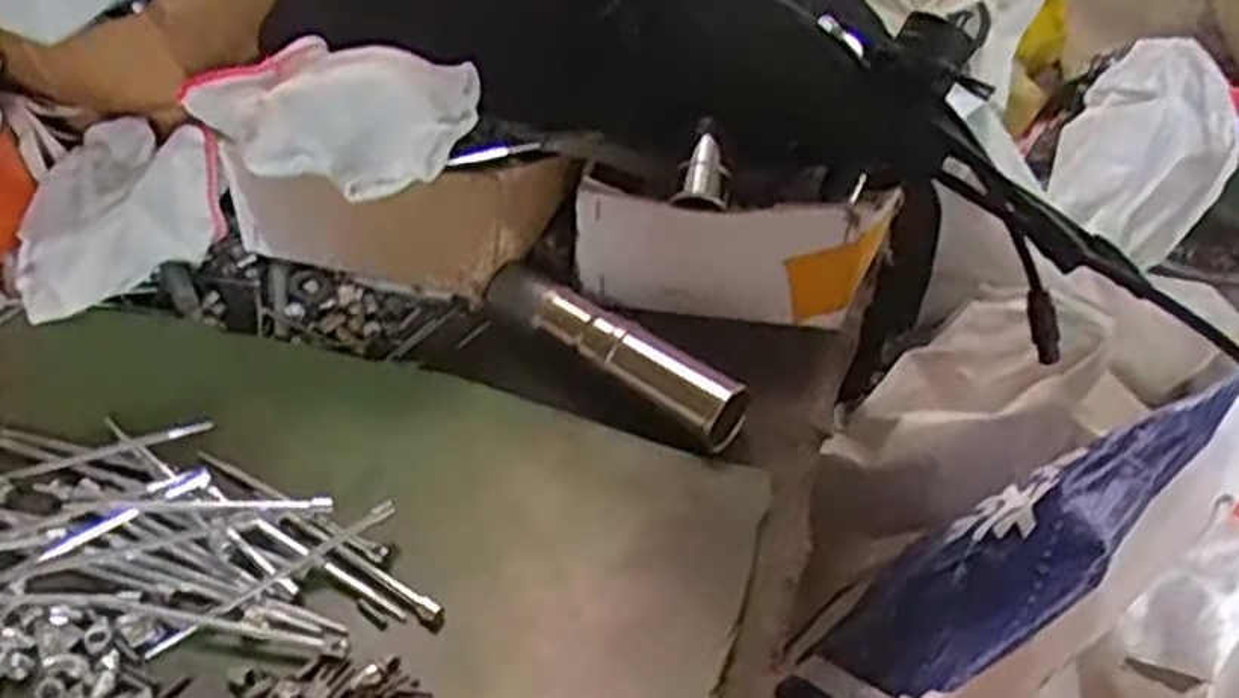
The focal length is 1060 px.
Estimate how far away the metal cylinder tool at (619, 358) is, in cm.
43.9
